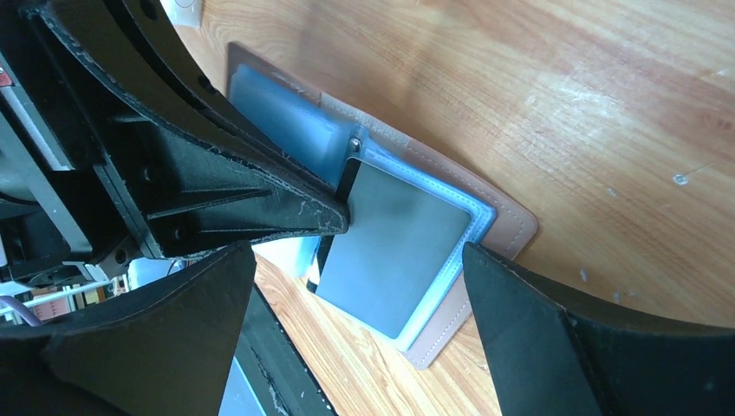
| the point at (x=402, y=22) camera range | 15.6 centimeters |
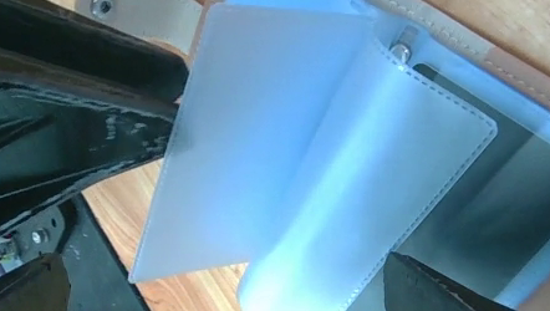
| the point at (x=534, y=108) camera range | 14.2 centimeters |
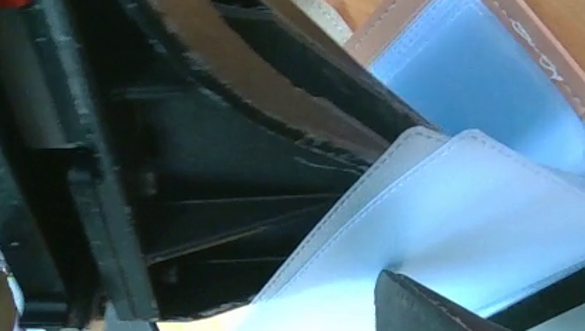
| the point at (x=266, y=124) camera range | 10.8 centimeters |
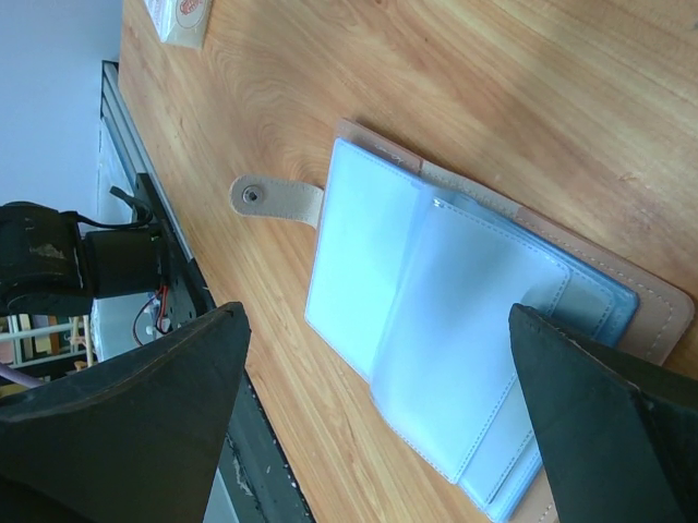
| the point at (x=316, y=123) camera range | 24.4 centimeters |
